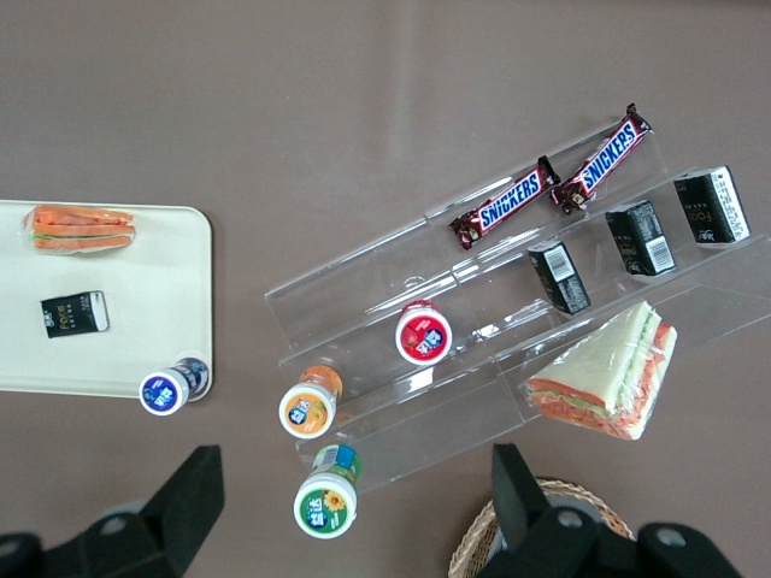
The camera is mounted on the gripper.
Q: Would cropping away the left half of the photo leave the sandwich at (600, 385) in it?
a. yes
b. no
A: a
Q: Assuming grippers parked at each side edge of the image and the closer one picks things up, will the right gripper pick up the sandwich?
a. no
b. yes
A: b
